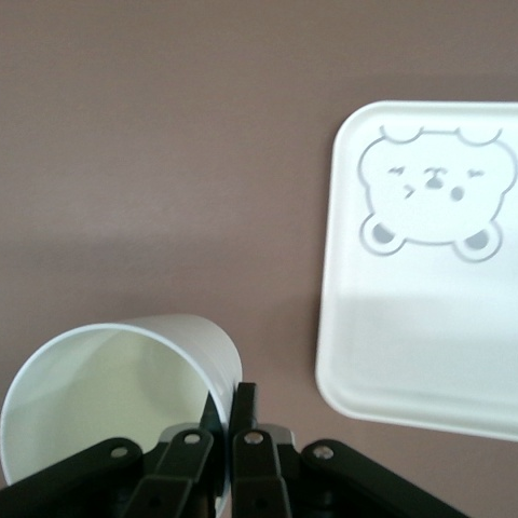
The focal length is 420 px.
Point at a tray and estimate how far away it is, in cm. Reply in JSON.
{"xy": [461, 301], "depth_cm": 28.9}
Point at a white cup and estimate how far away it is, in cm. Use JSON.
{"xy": [134, 378], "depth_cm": 20.2}
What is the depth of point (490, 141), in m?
0.277
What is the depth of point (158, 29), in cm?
32.1
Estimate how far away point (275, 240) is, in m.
0.314
